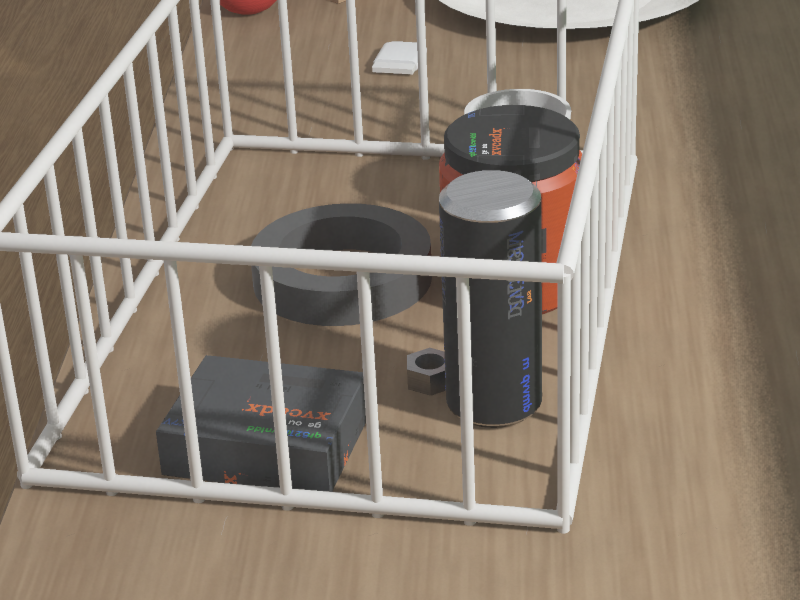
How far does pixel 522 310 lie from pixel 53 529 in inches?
10.51

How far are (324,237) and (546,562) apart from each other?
0.34 metres

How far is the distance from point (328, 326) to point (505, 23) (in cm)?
42.9

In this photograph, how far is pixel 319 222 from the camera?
3.846 ft

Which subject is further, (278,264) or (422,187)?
(422,187)

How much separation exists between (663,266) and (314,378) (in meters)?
0.26

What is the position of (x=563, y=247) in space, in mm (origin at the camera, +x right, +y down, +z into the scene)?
(76, -25, 865)

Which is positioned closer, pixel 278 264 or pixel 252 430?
pixel 278 264

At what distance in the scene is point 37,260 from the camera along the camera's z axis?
251.2 centimetres

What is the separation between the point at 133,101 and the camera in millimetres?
1105

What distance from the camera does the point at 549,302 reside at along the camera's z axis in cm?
109.7

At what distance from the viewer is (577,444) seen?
952mm

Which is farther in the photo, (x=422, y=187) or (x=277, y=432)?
(x=422, y=187)

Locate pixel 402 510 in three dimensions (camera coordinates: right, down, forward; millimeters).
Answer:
(1, 106, 935)

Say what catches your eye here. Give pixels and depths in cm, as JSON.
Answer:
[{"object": "box", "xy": [249, 424], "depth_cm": 96.8}]

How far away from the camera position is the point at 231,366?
1017 millimetres

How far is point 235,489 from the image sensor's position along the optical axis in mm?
952

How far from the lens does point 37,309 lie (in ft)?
3.19
